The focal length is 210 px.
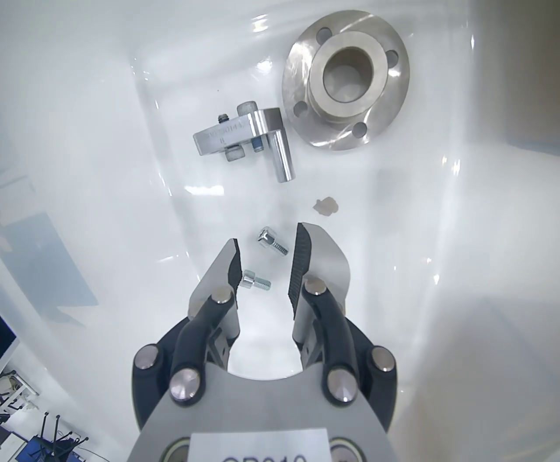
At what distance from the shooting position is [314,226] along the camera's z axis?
4.41 inches

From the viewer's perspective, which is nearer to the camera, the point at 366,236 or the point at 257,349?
the point at 366,236

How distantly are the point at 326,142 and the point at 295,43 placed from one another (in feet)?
0.156

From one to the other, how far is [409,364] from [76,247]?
12.45 inches

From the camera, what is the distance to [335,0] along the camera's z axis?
8.7cm

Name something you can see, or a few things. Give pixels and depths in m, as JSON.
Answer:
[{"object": "round steel flange", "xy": [346, 80], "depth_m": 0.096}, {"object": "pin", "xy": [250, 138], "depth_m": 0.096}, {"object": "small brownish scrap", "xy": [325, 206], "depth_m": 0.129}]

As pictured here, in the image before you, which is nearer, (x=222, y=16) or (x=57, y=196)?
(x=222, y=16)

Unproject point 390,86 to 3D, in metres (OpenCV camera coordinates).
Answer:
(0.054, -0.065, 0.093)

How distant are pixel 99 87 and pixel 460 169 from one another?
0.716 feet

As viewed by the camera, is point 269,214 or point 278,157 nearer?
point 278,157

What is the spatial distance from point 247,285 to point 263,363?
10.3cm

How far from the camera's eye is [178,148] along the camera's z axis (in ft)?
0.431

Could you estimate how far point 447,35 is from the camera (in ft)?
0.274

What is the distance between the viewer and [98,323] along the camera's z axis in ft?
0.776

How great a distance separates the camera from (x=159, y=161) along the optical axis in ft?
0.451

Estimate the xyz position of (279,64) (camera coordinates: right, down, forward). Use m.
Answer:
(0.002, -0.082, 0.102)

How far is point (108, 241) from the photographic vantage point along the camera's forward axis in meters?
0.177

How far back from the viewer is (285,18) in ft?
0.306
